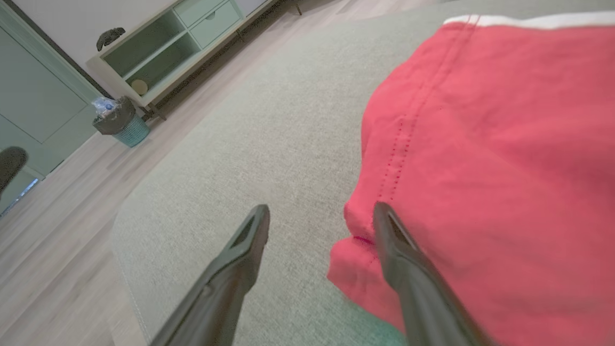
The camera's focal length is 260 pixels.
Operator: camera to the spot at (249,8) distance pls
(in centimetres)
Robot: 210.7 centimetres
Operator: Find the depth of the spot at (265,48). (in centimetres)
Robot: 188.7 centimetres
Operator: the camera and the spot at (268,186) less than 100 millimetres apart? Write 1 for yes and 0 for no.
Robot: 0
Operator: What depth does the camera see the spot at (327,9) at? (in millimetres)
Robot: 1838 millimetres
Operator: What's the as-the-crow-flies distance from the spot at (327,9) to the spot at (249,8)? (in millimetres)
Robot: 659 millimetres
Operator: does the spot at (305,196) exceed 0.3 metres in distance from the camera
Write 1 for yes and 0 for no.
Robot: 0
